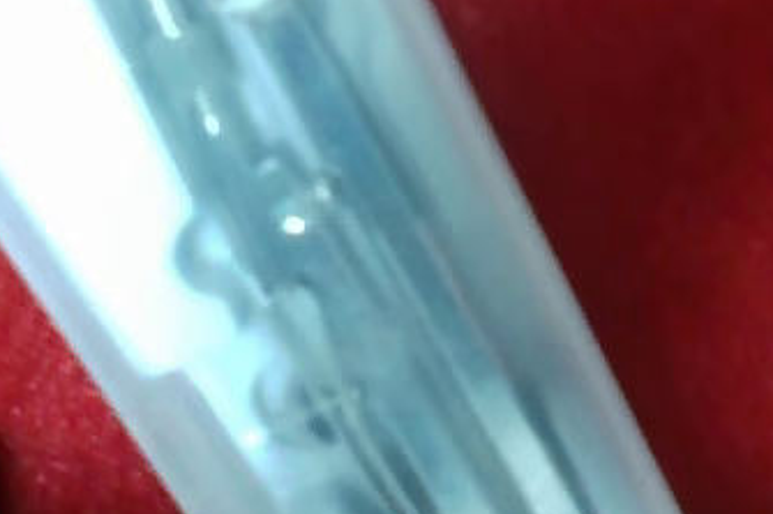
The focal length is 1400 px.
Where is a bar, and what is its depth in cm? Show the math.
Pixel: (243, 229)
Opposite edges: (87, 368), (506, 164)
Size in the image = sqrt((506 - 87)**2 + (368 - 164)**2) = 466 px
Actual size ~ 3.8 cm
Depth = focal length * actual size / size in the image = 1400 * 3.8 / 466 = 11.4 cm
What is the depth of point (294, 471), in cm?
11.6
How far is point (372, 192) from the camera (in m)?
0.107
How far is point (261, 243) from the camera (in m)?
0.107
